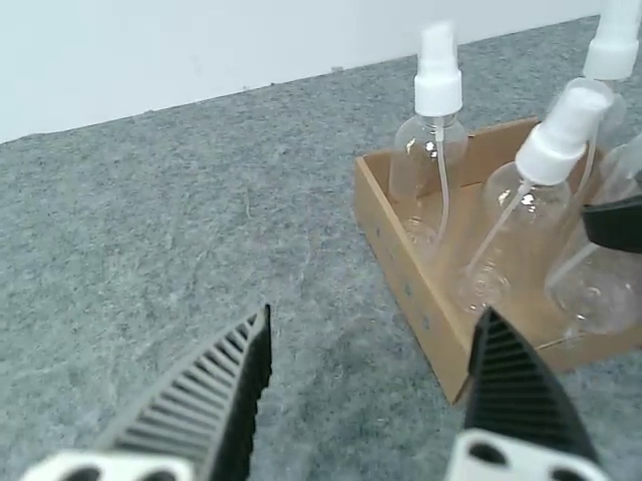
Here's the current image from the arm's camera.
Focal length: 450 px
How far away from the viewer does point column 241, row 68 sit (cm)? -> 45.8
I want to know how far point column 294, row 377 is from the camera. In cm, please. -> 26.2
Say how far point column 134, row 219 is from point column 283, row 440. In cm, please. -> 20.6
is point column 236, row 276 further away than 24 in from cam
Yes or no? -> no
